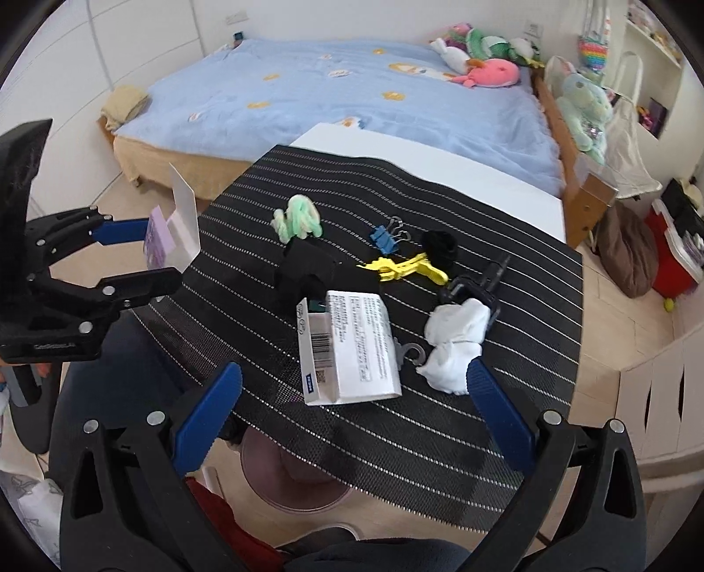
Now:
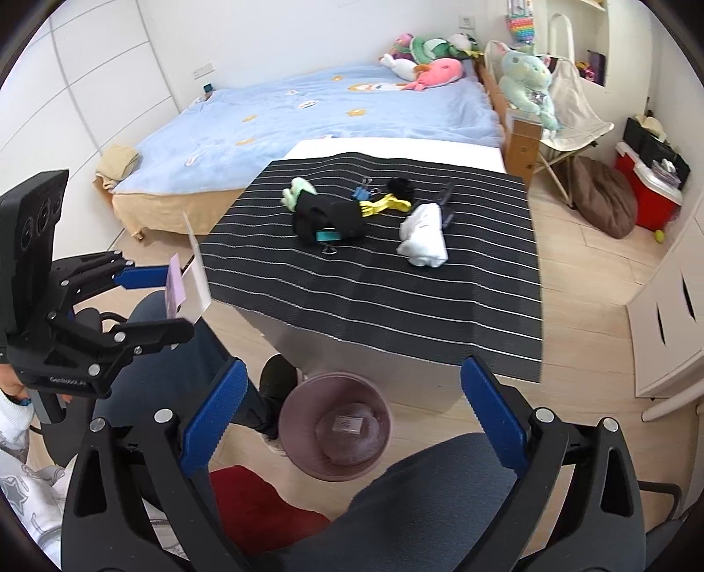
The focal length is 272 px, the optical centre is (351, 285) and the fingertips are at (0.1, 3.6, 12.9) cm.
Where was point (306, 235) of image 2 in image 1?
[291, 296]
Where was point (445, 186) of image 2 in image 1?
[498, 258]
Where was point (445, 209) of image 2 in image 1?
[493, 300]
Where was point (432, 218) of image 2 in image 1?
[475, 331]
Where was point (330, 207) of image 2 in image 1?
[331, 274]
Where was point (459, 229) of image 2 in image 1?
[501, 330]
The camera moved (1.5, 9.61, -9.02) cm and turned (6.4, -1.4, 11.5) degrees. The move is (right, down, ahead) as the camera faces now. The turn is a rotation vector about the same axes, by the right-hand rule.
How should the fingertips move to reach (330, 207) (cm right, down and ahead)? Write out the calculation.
Same point in image 1: (331, 274)
Lens distortion: small
Without the rotation = (331, 274) rotated by (-6.4, 1.4, -11.5) degrees = (339, 308)
Disparity in y = 308 - 207 = 101 px
Pixels from centre = 308 - 285 = 23 px
Depth = (focal length × move down - pixels from centre × move ahead) / disparity = (272 × 9.61 - 23 × (-9.02)) / 101 = (2613.92 - (-207.46)) / 101 = 2821.38 / 101 = 27.9 cm
Right of the camera ≈ -2.3 cm
Down from the camera ≈ -8.2 cm
Offset = (right, down, depth) - fingertips = (-2.3, -8.2, 27.9) - (0.1, 3.6, 12.9) = (-2.4, -11.8, 15.0) cm
Between the fingers? no
